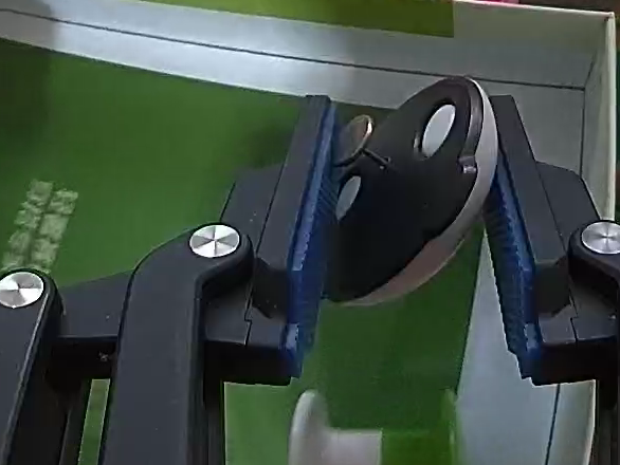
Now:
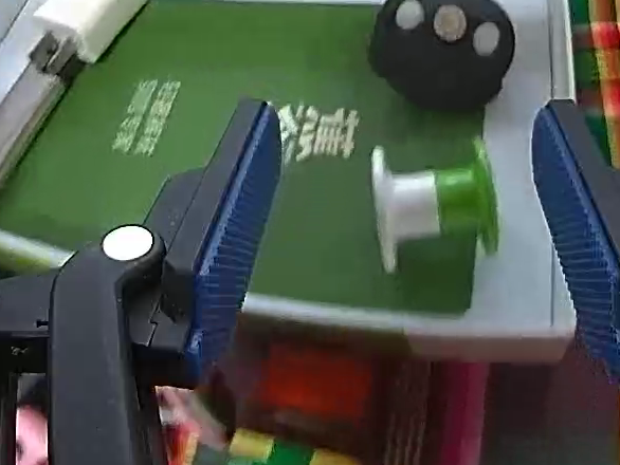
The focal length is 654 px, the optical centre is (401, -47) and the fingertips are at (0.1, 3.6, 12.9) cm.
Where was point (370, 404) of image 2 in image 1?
out of view
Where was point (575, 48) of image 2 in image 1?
[617, 203]
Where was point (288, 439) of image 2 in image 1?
out of view
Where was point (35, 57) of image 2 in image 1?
out of view
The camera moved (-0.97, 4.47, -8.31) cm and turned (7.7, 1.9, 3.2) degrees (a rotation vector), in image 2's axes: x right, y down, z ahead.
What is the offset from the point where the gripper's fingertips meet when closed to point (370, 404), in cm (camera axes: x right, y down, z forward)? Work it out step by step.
In image 1: out of view, so can't triangulate
Depth by eye ≈ 14.1 cm
Right of the camera ≈ -0.8 cm
Down from the camera ≈ 11.8 cm
Offset = (right, down, depth) − fingertips = (-0.8, 11.8, 14.1) − (0.1, 3.6, 12.9) = (-0.9, 8.2, 1.2) cm
Would the fingertips close on that exact spot? no
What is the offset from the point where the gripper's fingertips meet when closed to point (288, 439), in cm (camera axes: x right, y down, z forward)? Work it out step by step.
In image 1: out of view, so can't triangulate
Depth by eye ≈ 11.4 cm
Right of the camera ≈ -2.5 cm
Down from the camera ≈ 10.8 cm
Offset = (right, down, depth) − fingertips = (-2.5, 10.8, 11.4) − (0.1, 3.6, 12.9) = (-2.6, 7.2, -1.5) cm
Would the fingertips close on that exact spot? no
